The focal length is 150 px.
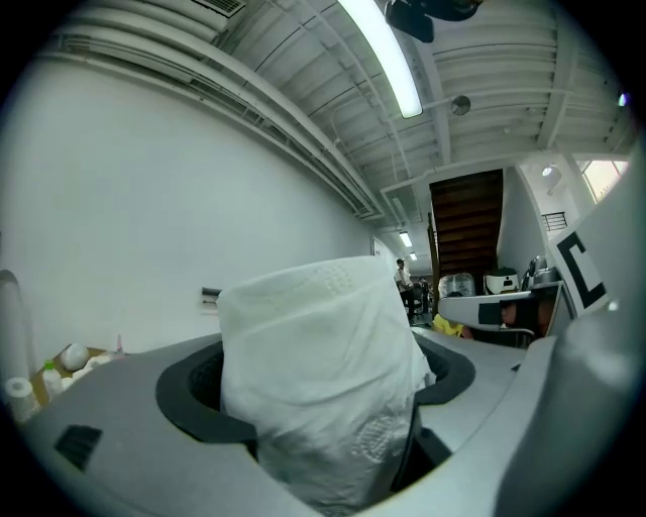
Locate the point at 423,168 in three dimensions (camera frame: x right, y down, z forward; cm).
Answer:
(157.2, -139.1, 192.3)

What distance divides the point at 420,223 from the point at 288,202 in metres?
3.133

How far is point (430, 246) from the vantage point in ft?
10.747

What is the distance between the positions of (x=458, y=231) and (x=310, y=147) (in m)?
3.193

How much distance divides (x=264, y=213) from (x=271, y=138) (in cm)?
78.6

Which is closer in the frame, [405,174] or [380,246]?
[405,174]

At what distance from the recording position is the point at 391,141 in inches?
62.36

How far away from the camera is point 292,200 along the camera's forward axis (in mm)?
1610

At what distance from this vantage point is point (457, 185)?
1.845 meters

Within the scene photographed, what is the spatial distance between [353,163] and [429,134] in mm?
1099

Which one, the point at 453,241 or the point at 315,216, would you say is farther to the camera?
the point at 453,241

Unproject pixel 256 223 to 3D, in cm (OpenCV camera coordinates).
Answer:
(-56.6, -29.0, 124.0)

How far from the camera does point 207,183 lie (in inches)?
36.16

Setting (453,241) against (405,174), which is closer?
(405,174)

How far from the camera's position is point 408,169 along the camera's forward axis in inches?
67.98

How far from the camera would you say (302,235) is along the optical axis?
1.674 meters

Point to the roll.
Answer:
[315,374]

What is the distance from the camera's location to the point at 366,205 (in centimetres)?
250.1
